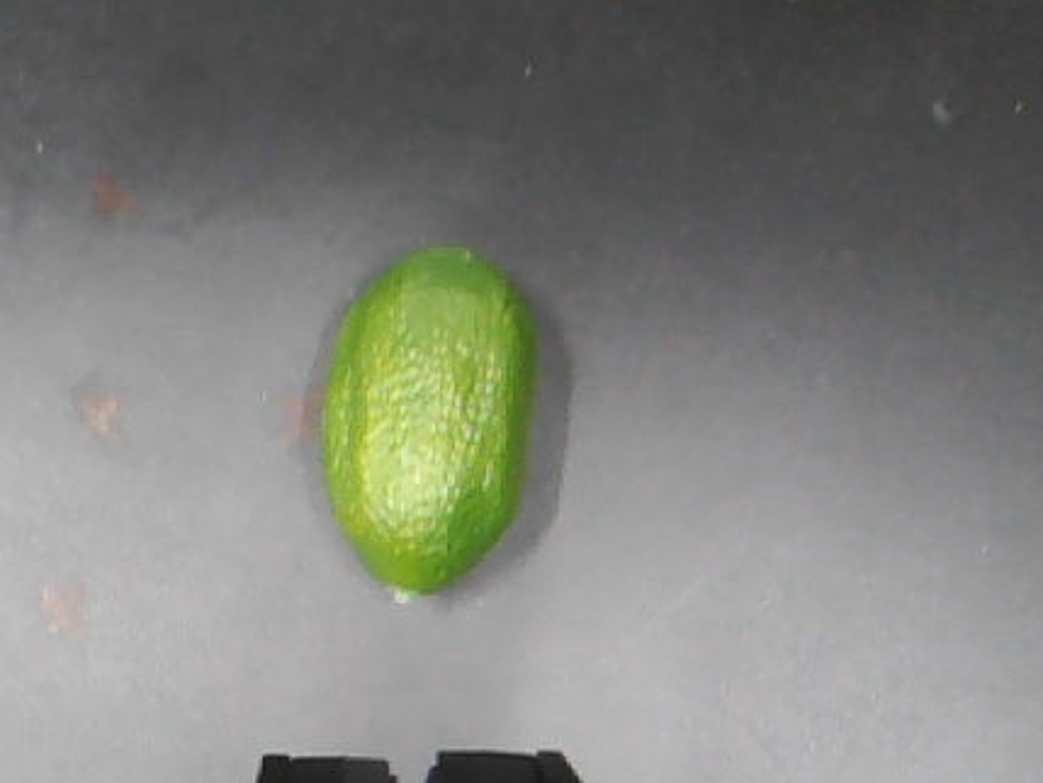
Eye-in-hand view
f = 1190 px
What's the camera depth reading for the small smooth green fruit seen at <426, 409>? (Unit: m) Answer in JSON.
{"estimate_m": 0.265}
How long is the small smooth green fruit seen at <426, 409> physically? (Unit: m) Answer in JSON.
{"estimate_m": 0.081}
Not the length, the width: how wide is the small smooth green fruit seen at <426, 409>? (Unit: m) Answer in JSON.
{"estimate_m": 0.048}
